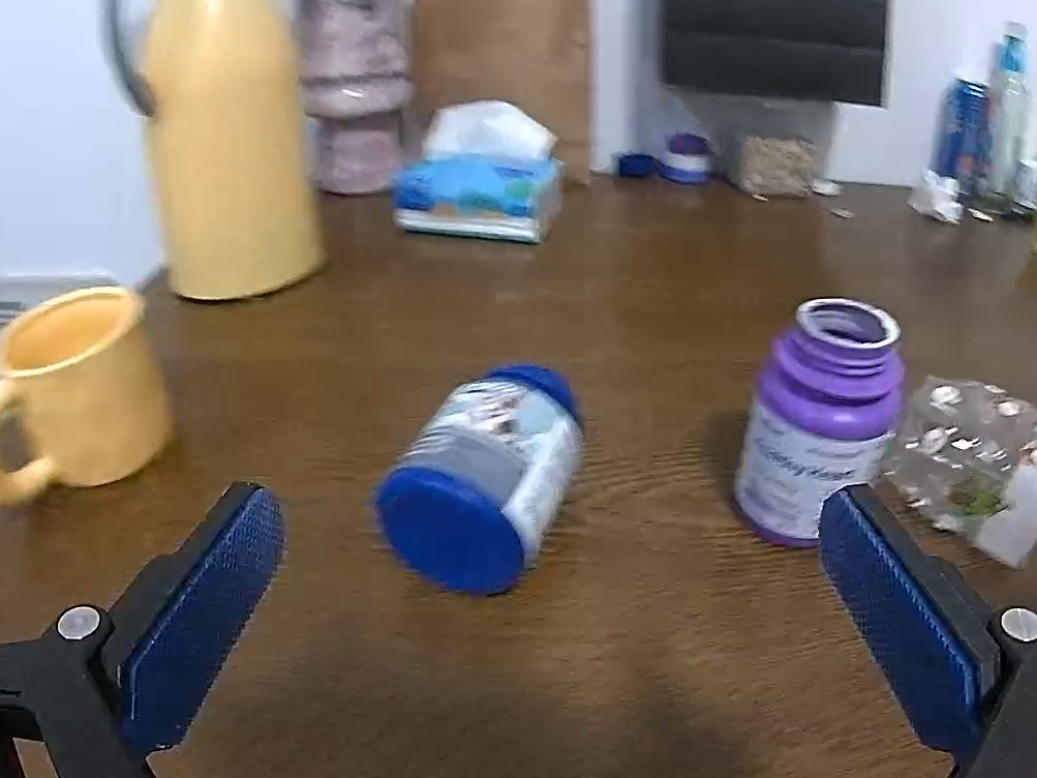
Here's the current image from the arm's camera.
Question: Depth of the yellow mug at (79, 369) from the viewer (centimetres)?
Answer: Estimated at 24.7 centimetres.

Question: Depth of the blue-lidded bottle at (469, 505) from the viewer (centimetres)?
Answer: Estimated at 21.0 centimetres.

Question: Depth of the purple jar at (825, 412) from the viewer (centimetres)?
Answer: Estimated at 22.7 centimetres.

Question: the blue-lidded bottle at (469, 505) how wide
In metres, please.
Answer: I'd estimate 0.060 metres.

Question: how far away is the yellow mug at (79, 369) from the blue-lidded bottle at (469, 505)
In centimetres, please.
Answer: 20.7 centimetres or so.

